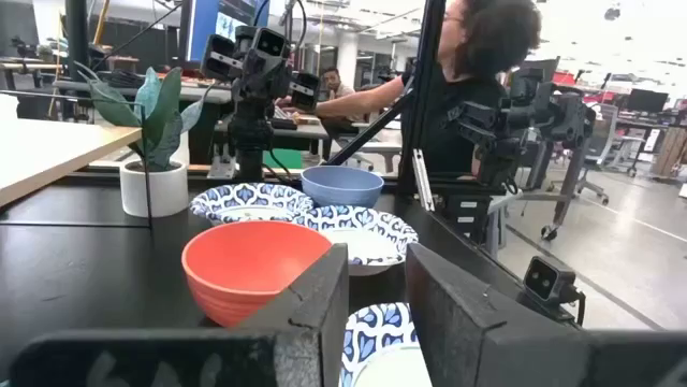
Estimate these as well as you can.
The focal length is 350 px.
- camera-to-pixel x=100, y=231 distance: 48.9 cm
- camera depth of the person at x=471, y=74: 96.4 cm
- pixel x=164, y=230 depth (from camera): 51.4 cm
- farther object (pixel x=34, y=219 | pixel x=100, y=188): Pixel x=100, y=188
